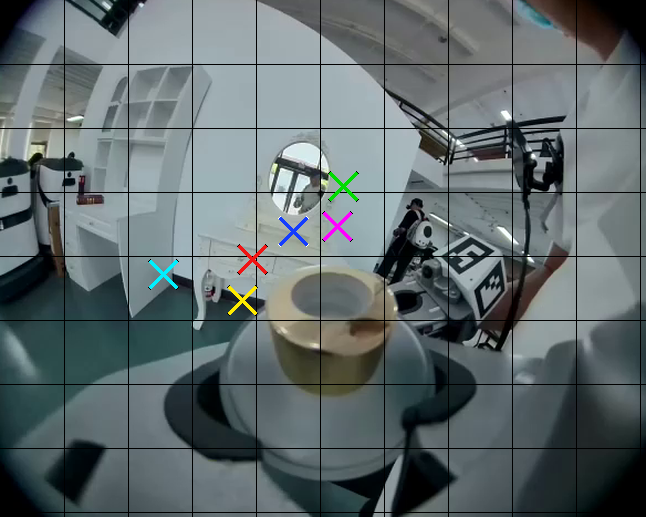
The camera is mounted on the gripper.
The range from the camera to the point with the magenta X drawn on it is one hundred fifty-three centimetres.
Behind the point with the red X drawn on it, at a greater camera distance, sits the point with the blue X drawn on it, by thirty-eight centimetres.
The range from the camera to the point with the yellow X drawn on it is one hundred fifty-one centimetres.
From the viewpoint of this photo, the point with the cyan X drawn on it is one hundred twenty centimetres away.
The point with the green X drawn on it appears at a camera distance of one hundred forty centimetres.
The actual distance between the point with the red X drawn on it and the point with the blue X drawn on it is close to forty-seven centimetres.
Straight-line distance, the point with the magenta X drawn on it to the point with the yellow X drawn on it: one hundred eighteen centimetres.
